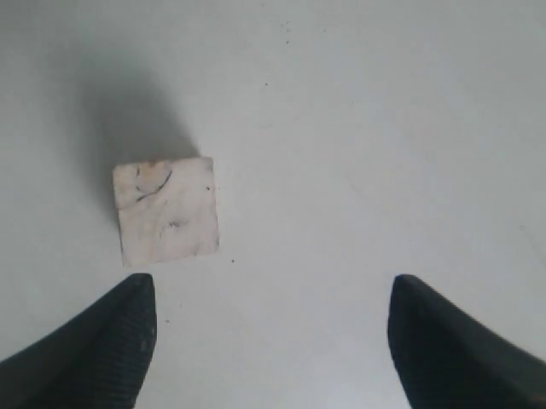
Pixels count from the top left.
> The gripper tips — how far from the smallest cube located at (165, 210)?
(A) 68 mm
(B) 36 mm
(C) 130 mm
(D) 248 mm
(A)
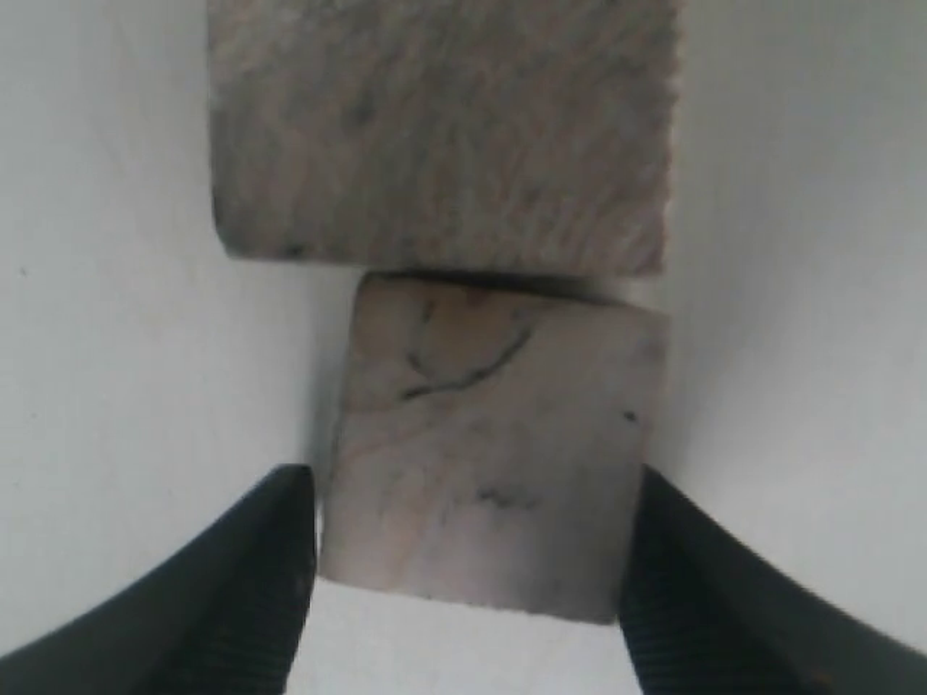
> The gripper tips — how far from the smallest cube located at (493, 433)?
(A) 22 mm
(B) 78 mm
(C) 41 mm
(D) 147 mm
(C)
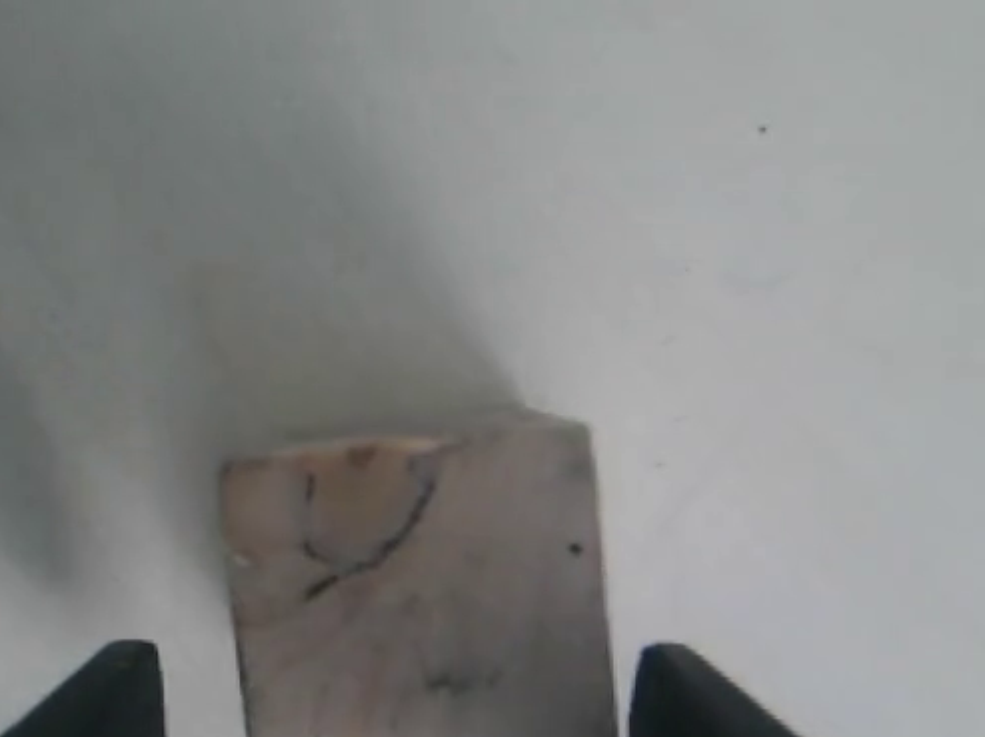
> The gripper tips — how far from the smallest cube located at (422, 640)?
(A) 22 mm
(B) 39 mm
(A)
